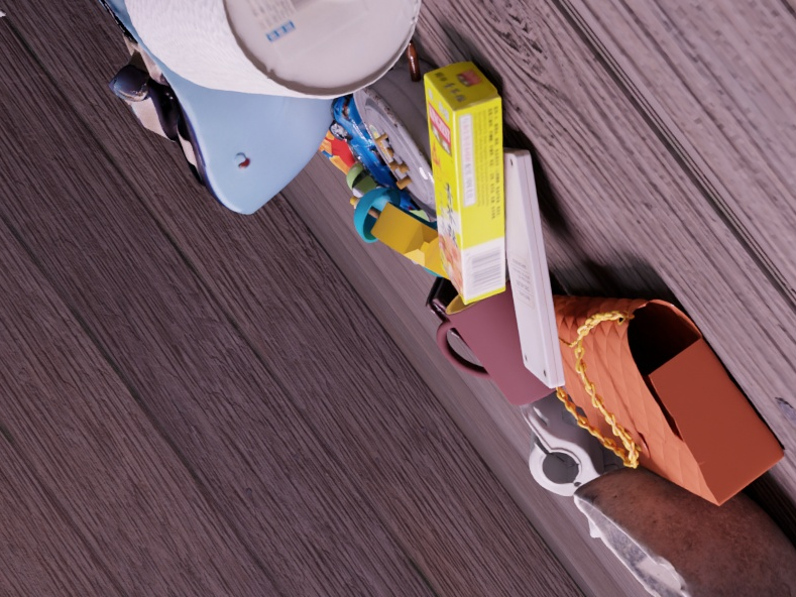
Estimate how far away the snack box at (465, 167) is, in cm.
53.3
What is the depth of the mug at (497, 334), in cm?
67.6
